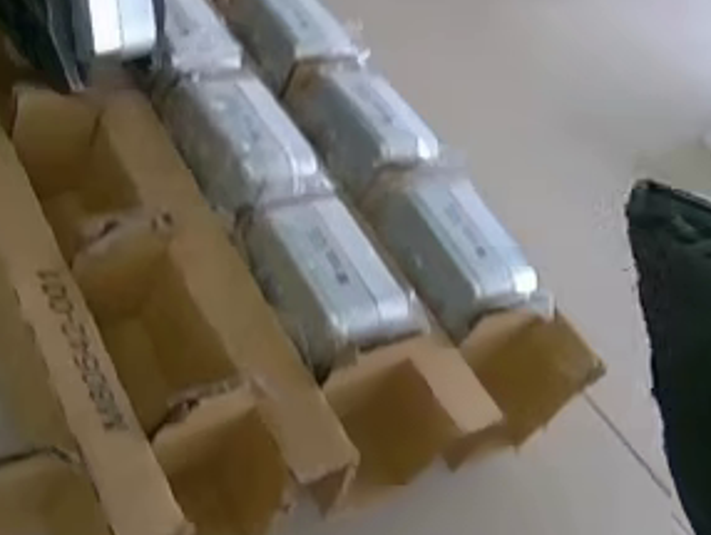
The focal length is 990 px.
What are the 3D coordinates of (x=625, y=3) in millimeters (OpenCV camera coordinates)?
(128, -128, 491)

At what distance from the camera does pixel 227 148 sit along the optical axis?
0.257 metres

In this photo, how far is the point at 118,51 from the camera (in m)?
0.247

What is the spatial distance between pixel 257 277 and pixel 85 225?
1.78 inches

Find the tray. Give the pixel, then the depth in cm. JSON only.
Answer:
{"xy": [60, 352], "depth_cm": 20.9}

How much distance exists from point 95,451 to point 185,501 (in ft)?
0.119

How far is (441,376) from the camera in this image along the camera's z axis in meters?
0.246

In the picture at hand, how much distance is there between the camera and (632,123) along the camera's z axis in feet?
1.380

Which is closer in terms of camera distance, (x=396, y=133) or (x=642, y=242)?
(x=642, y=242)

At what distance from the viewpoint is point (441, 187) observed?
0.277 metres

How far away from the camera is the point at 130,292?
0.795 feet

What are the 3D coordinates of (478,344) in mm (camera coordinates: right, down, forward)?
(30, 18, 259)

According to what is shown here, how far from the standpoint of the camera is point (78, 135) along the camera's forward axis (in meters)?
0.258

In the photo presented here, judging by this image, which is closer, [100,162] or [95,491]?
[95,491]

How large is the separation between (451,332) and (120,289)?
8.3cm

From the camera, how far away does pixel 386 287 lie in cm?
24.4

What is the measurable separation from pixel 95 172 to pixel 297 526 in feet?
0.340

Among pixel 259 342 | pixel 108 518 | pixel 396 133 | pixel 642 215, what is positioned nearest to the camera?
pixel 642 215
